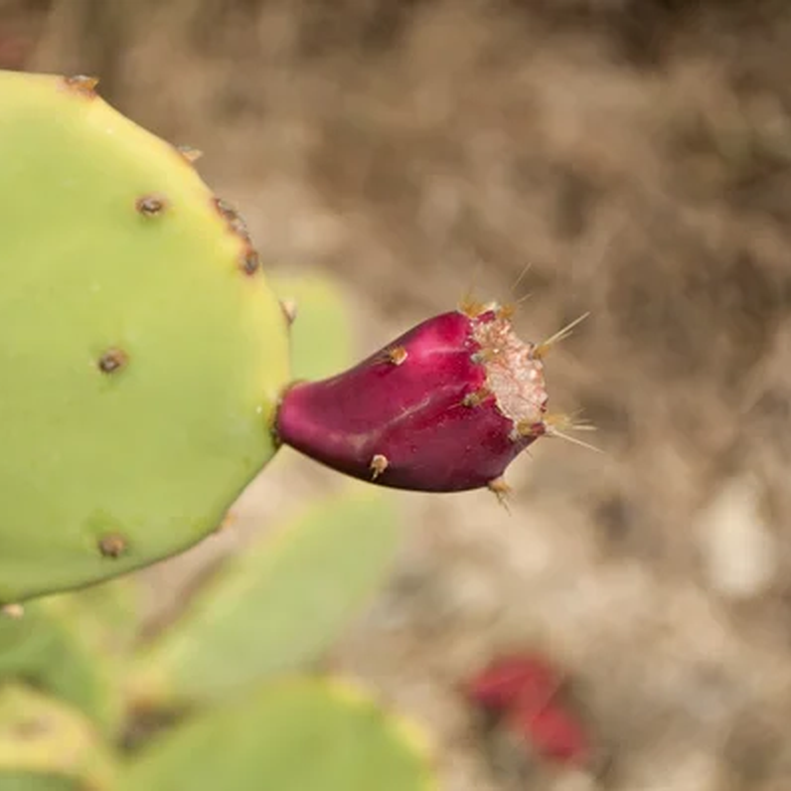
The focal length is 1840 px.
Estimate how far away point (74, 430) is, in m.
0.36
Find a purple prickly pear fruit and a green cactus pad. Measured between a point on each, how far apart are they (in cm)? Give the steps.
Purple prickly pear fruit: at (430, 406), depth ~ 33.1 cm
Green cactus pad: at (275, 601), depth ~ 55.4 cm
Difference across the image ~ 6.7 cm
Depth difference = 55.4 - 33.1 = 22.3 cm
Distance = sqrt(difference across the image**2 + depth difference**2) = sqrt(6.7**2 + 22.3**2) = 23.3 cm
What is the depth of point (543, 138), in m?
0.72
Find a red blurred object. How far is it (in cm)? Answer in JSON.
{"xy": [533, 706], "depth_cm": 67.4}
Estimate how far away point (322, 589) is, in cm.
55.6
